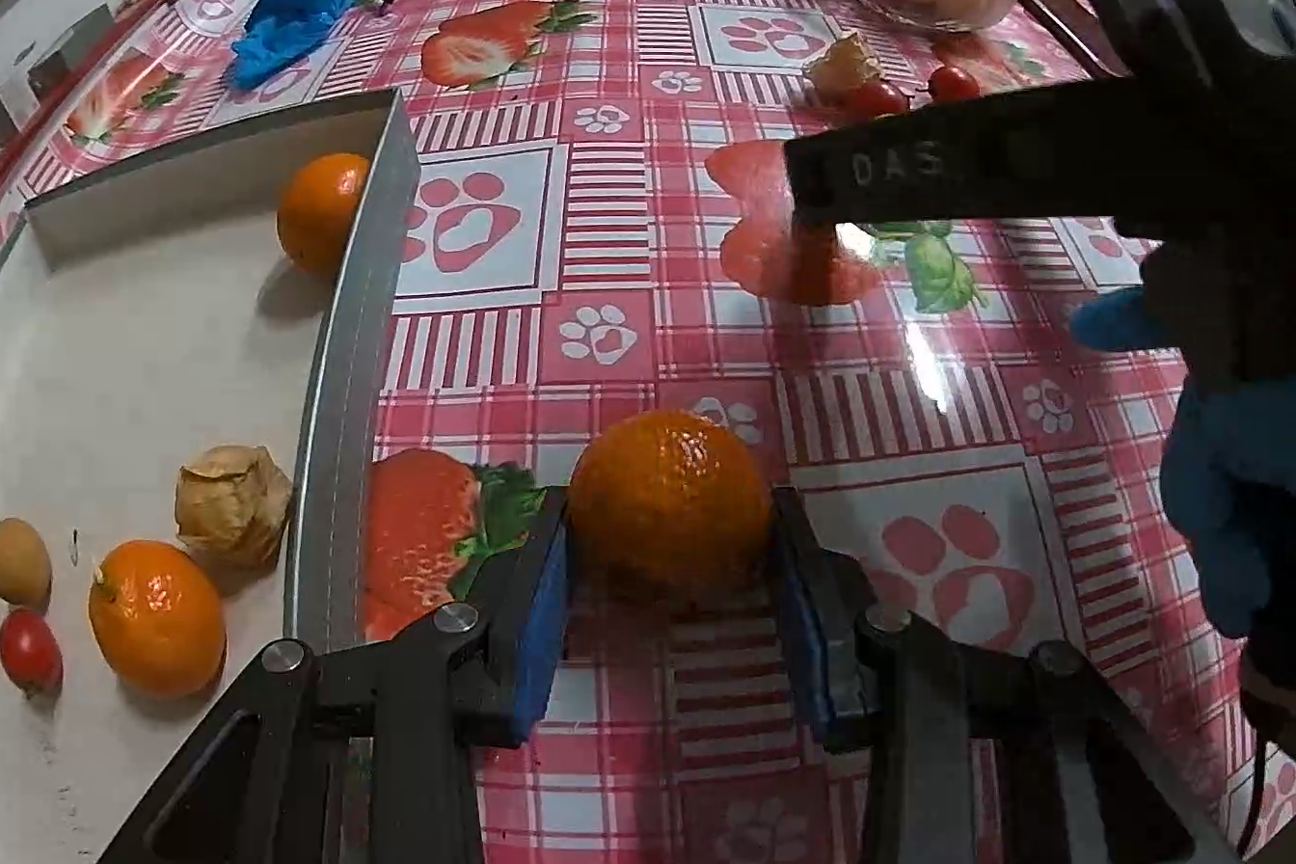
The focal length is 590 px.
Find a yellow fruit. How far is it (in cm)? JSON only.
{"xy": [664, 498], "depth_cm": 9.1}
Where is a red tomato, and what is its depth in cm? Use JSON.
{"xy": [949, 84], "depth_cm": 20.6}
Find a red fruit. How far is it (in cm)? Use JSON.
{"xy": [878, 97], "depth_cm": 19.0}
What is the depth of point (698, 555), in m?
0.092
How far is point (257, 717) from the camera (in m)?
0.050
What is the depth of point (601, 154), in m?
0.188
